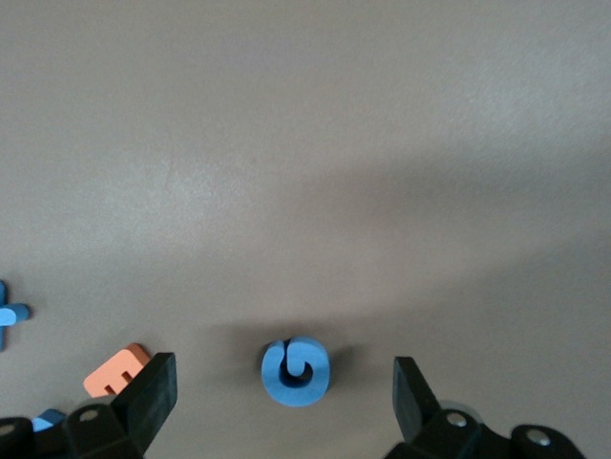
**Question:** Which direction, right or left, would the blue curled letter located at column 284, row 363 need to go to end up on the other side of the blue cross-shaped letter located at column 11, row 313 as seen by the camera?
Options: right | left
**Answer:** left

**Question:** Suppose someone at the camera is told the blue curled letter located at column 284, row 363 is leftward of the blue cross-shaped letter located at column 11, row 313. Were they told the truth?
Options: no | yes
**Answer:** no

